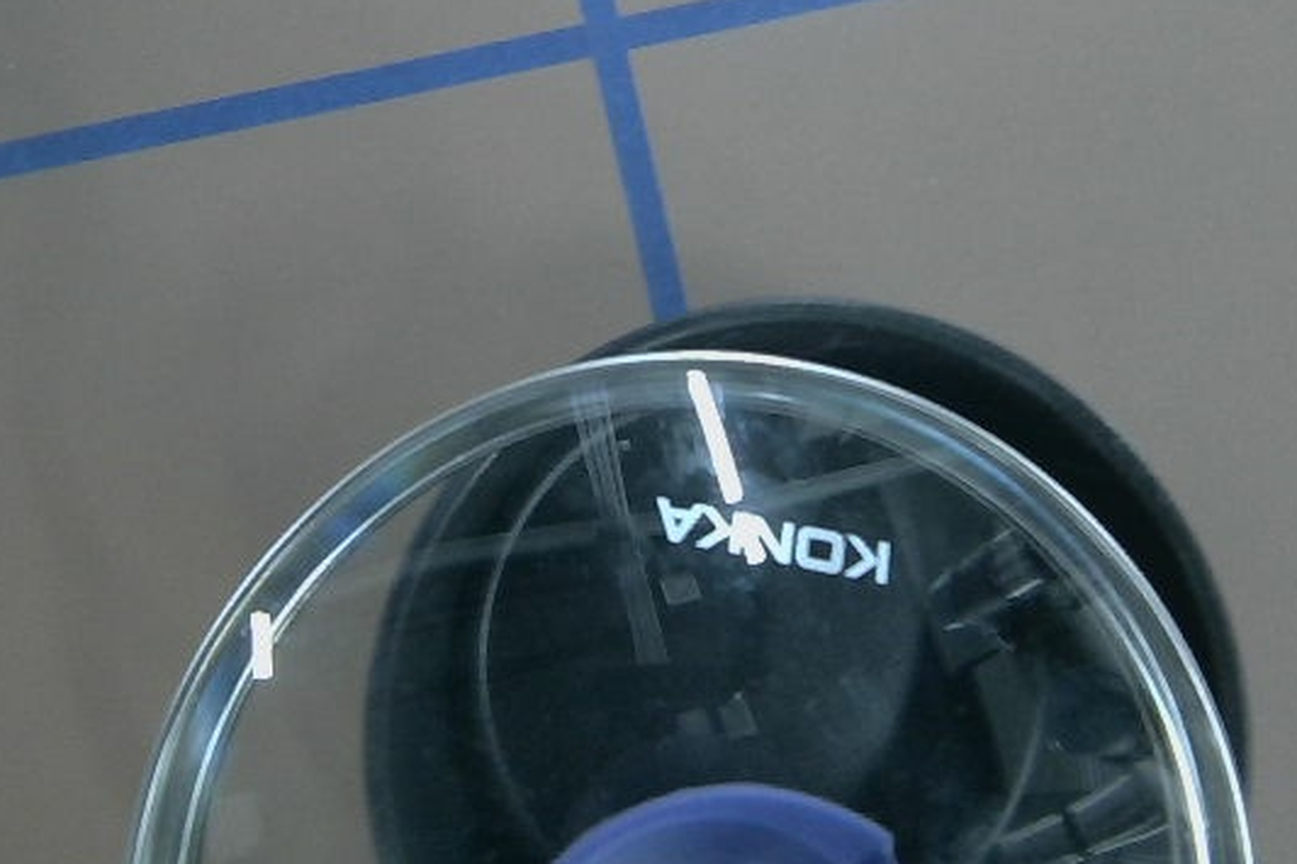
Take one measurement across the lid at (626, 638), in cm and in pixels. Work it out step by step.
True span ≈ 17.4 cm
Opposite edges: (208, 638), (1178, 638)
Span in pixels = 1178 − 208 = 970 px
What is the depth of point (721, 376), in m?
0.211
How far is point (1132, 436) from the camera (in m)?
0.316
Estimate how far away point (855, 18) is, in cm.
32.5
